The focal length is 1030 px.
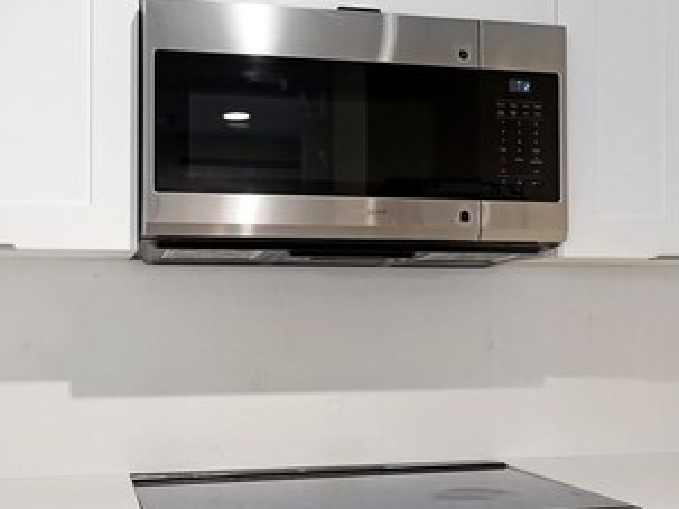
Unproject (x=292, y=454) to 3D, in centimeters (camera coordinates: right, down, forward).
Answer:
(-10, 42, 216)

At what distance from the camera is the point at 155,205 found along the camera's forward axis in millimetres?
1746

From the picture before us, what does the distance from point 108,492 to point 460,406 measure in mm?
786

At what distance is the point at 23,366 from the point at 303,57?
2.75ft

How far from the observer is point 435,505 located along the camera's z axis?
1.71m

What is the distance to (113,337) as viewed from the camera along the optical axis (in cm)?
211

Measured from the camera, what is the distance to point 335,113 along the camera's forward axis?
6.06 ft

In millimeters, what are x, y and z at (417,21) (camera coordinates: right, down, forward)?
(143, -422, 1888)

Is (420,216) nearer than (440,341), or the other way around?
(420,216)

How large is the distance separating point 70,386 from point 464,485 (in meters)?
0.81

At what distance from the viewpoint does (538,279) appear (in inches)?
90.9

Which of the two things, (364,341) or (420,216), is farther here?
(364,341)

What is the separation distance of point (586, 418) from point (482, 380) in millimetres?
263

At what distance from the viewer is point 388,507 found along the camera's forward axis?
5.53 feet

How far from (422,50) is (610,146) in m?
0.43

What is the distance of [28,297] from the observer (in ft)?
6.80

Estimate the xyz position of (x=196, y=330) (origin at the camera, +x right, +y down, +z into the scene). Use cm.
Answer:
(-30, 16, 214)

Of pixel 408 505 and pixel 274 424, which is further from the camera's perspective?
pixel 274 424

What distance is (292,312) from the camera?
2.19 meters

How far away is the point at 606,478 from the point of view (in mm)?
1975

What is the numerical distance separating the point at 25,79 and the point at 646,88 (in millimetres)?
1171
